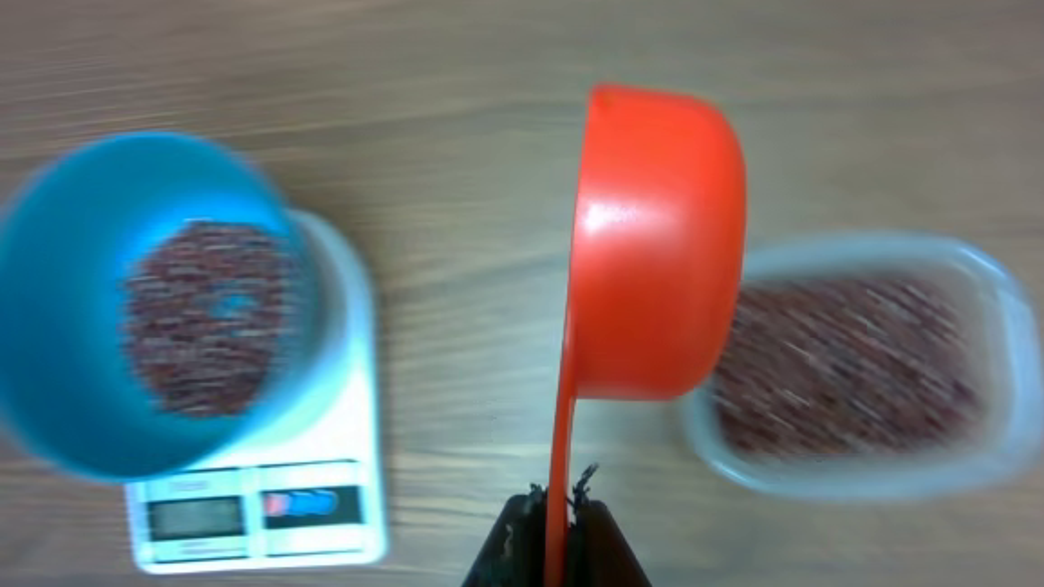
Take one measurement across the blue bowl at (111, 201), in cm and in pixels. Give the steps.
Real size ~ 16.5 cm
Edge pixels: (158, 134), (158, 474)
Size in the image = 474 - 134 = 340 px
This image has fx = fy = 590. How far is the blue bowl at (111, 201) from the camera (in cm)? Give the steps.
Distance = focal length * real size / size in the image = 590 * 16.5 / 340 = 28.6 cm
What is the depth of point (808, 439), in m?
0.307
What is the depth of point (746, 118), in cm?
36.5
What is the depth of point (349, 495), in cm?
34.1
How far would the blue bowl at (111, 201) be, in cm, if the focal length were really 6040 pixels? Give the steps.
Distance = focal length * real size / size in the image = 6040 * 16.5 / 340 = 293.1 cm
